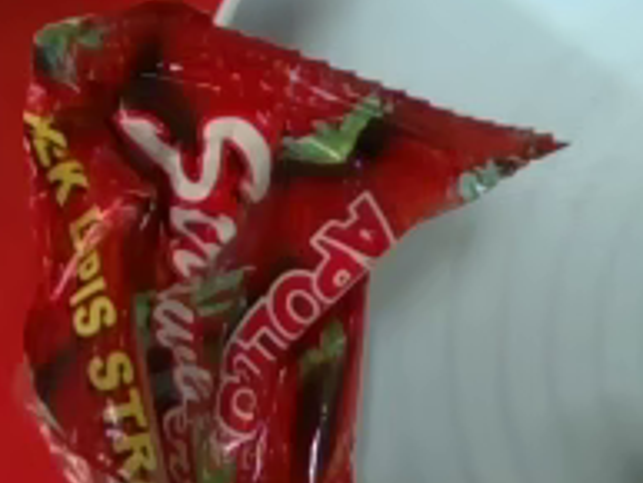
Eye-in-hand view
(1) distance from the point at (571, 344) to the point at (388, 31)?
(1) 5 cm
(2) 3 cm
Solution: (1) 5 cm
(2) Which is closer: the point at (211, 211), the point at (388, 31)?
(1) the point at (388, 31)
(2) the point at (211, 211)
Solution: (2) the point at (211, 211)
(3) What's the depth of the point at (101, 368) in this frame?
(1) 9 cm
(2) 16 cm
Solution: (1) 9 cm
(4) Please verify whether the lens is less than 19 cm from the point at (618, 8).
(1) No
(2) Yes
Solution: (2) Yes
